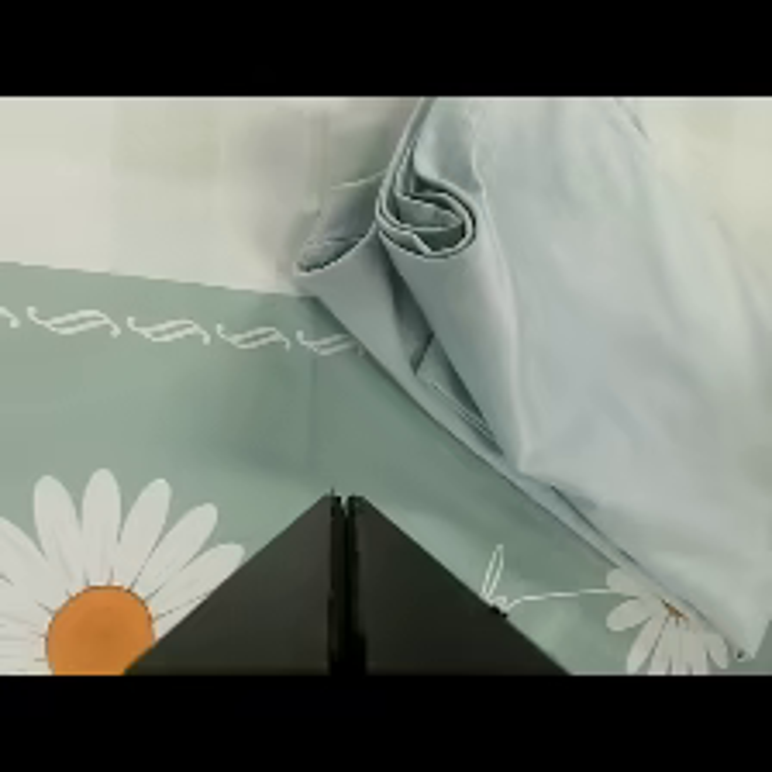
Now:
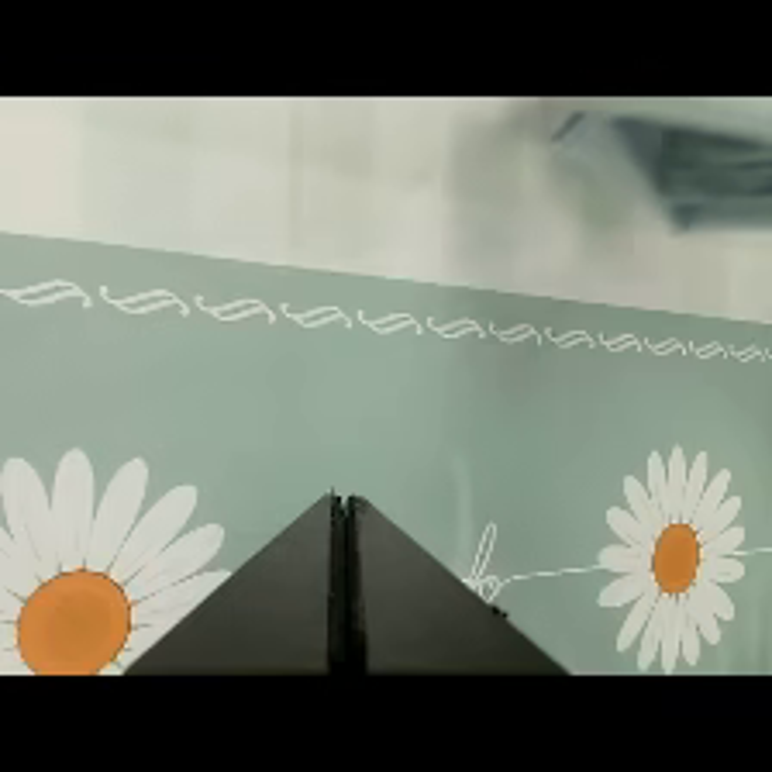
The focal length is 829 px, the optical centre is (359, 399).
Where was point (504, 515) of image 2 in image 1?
[513, 537]
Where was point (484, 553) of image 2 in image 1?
[494, 572]
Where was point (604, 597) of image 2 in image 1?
[612, 621]
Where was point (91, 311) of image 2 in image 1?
[119, 340]
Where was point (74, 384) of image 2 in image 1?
[102, 408]
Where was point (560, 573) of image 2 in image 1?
[568, 595]
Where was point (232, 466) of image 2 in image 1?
[251, 487]
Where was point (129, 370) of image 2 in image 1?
[154, 395]
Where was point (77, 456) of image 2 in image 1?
[105, 477]
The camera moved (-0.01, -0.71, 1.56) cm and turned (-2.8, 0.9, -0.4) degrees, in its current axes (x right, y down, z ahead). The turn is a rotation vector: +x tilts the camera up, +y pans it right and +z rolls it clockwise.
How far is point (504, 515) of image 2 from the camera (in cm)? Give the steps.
Match in image 1: (513, 537)
Lens distortion: small
With the camera's turn undone = (513, 537) rotated by (2.8, -0.9, 0.4) degrees = (498, 496)
Shift in y = 496 - 515 = -19 px
Pixels from centre = 496 - 399 = 97 px
Depth = (focal length * move down - pixels from centre * move ahead) / shift = (829 * (-0.71) - 97 * 1.56) / (-19) = (-588.59 - 151.32) / (-19) = -739.91 / (-19) = 38.9 cm
